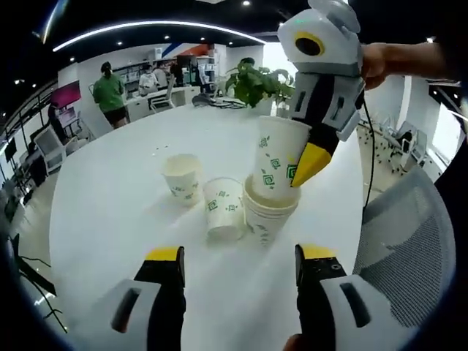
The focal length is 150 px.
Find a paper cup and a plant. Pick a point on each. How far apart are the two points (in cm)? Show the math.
Paper cup: at (180, 168), depth ≈ 24.9 cm
Plant: at (254, 84), depth ≈ 64.8 cm
Offset in the image plane ≈ 45.8 cm
Depth offset = 64.8 − 24.9 = 39.9 cm
Total distance = √(offset in the image plane² + depth offset²) = √(45.8² + 39.9²) = 60.7 cm
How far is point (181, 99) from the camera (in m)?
2.69
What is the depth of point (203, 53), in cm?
461.1
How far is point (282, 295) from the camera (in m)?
0.16
